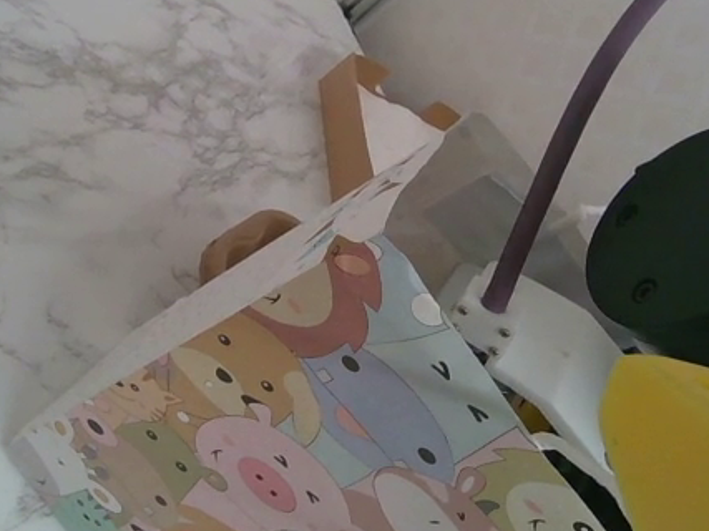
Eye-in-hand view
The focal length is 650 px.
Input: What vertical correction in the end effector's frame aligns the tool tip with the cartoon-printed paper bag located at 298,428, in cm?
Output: Go 11 cm down.
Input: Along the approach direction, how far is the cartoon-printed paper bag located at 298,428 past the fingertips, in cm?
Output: Close to 8 cm.
